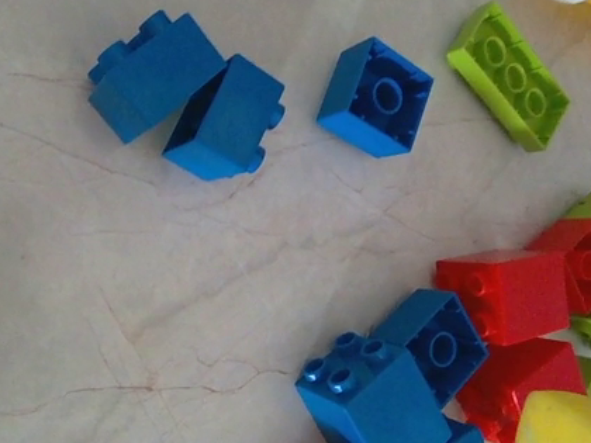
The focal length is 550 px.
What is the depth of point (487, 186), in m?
0.250
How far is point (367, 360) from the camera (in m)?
0.189
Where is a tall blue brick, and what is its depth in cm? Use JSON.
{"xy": [367, 398], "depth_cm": 17.9}
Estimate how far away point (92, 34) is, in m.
0.178
